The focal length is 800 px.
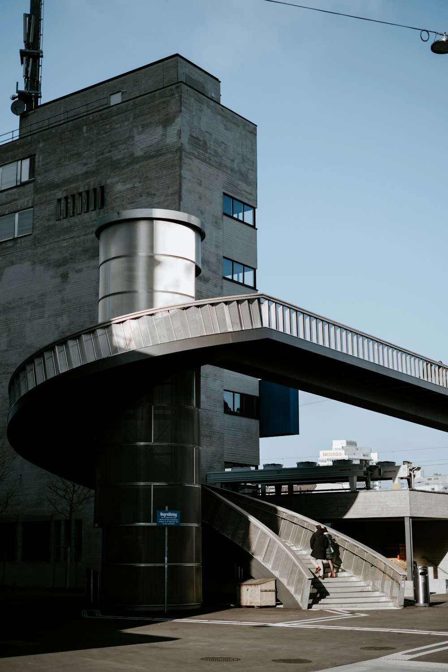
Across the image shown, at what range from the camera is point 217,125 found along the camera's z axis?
4194cm

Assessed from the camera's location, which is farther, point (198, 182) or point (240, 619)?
point (198, 182)

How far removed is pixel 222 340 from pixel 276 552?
680 cm

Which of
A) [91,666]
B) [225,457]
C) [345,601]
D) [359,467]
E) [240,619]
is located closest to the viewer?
[91,666]

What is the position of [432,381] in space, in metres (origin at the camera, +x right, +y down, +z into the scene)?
(8.05, 1.74, 30.88)

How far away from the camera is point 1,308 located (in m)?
44.6

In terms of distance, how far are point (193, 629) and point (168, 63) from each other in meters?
32.9

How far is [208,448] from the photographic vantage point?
125 feet

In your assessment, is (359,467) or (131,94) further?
(131,94)

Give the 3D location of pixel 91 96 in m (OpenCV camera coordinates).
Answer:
(-7.64, -13.84, 46.16)

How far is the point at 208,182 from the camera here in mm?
40438

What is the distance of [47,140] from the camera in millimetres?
44906

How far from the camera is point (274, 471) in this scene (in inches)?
1403

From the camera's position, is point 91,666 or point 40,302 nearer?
point 91,666

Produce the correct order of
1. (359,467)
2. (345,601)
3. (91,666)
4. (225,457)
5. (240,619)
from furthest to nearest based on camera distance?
1. (225,457)
2. (359,467)
3. (345,601)
4. (240,619)
5. (91,666)

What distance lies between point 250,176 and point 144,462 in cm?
2449

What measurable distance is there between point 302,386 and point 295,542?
211 inches

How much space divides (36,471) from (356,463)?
16719 mm

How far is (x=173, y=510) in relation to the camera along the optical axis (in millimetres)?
22625

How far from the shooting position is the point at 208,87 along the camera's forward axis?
44062mm

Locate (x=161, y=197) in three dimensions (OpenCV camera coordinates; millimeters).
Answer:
(-3048, -6763, 39031)

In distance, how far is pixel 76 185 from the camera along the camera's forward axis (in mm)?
42906

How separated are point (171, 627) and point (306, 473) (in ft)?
55.9
